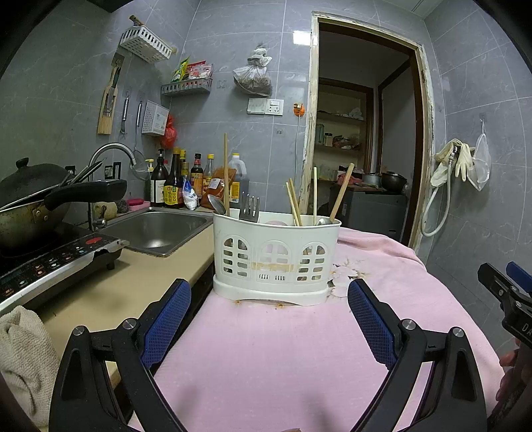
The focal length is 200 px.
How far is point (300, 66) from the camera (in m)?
0.81
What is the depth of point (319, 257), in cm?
28.0
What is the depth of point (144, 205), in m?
0.78
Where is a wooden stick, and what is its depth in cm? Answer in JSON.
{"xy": [351, 165], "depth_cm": 30.2}
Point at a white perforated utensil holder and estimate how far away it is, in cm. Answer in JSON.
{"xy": [261, 261], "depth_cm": 27.7}
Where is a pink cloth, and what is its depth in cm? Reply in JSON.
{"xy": [250, 366], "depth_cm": 17.4}
